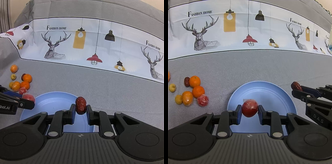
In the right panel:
the dark date at (x=186, y=81) observed depth: 24.1 centimetres
distance from camera to the printed white cloth at (x=240, y=31): 43.5 centimetres
foreground pick, the blue plate at (x=266, y=92) vs the wrapped red fruit at (x=203, y=100): the wrapped red fruit
distance camera to point (x=291, y=64): 42.4 centimetres
distant one of point (x=192, y=63), point (x=312, y=89): point (x=192, y=63)
estimated depth of point (x=248, y=62): 36.6 centimetres
